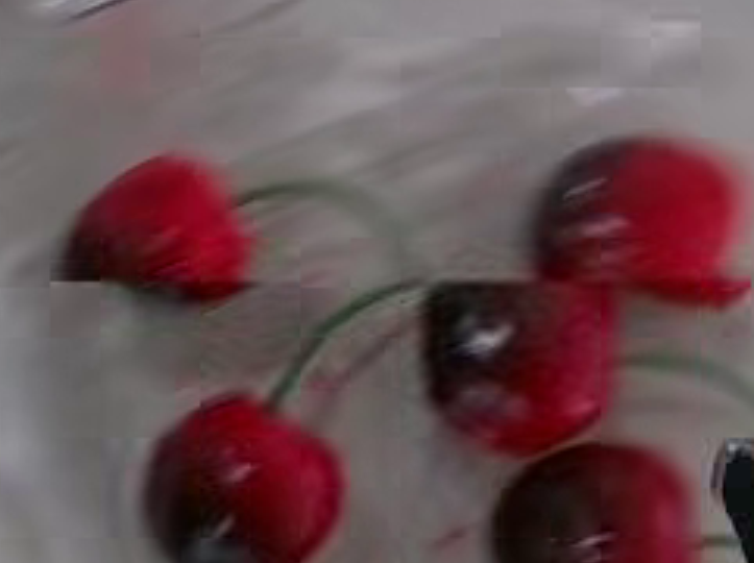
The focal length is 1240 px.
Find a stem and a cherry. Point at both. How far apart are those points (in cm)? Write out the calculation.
Stem: at (358, 308), depth ~ 20.5 cm
Cherry: at (592, 527), depth ~ 18.5 cm
Gap in the image plane ~ 4.7 cm
Depth gap = 20.5 - 18.5 = 2.0 cm
Distance = sqrt(gap in the image plane**2 + depth gap**2) = sqrt(4.7**2 + 2.0**2) = 5.1 cm
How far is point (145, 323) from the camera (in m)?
0.208
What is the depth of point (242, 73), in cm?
21.0
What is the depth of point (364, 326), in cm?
20.4
